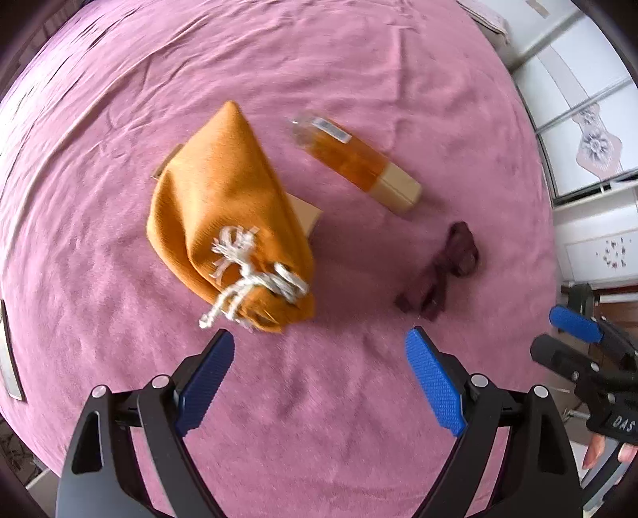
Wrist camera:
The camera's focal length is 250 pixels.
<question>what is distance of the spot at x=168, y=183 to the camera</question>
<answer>125 millimeters</answer>
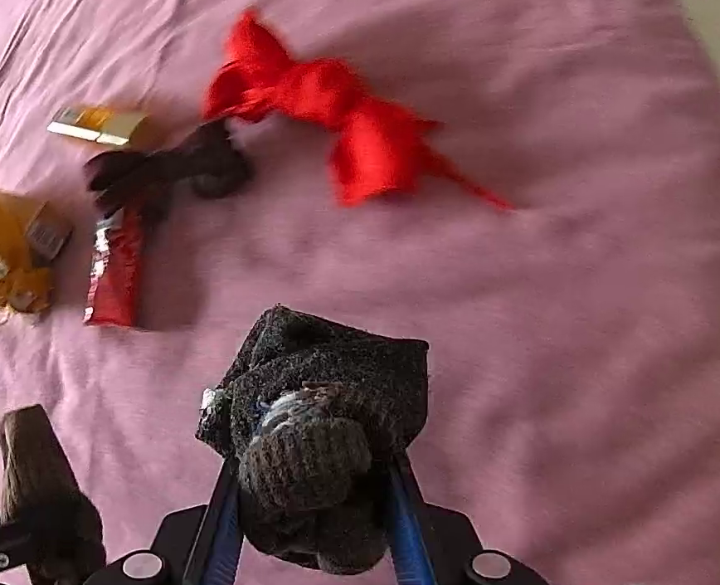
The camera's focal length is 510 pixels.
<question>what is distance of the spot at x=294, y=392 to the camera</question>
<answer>118 millimeters</answer>
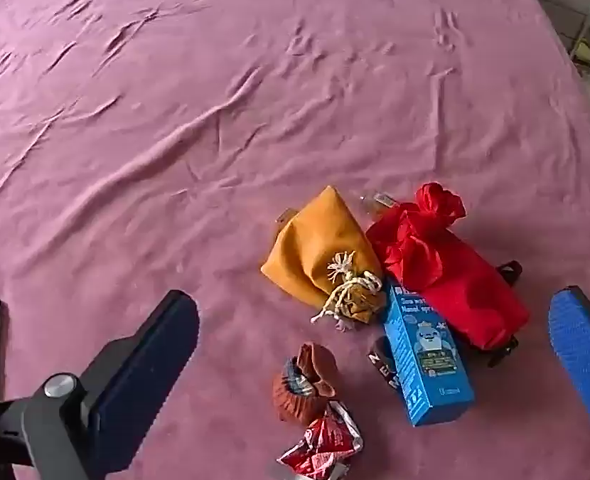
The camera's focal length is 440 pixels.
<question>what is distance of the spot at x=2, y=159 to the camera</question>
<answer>572 millimeters</answer>
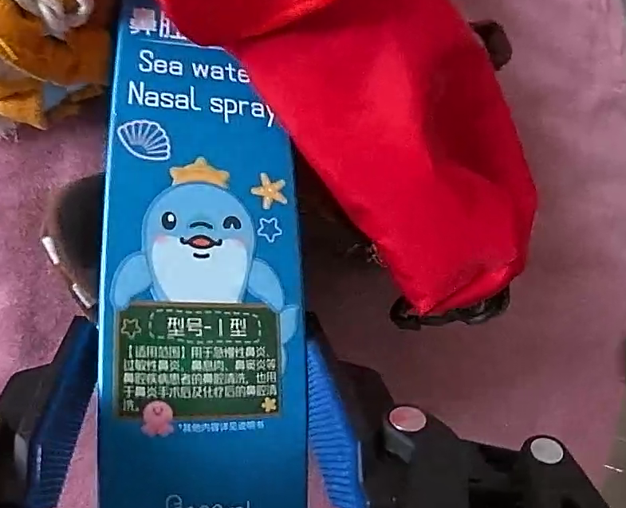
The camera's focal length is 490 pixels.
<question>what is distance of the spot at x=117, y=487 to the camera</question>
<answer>85 millimeters</answer>
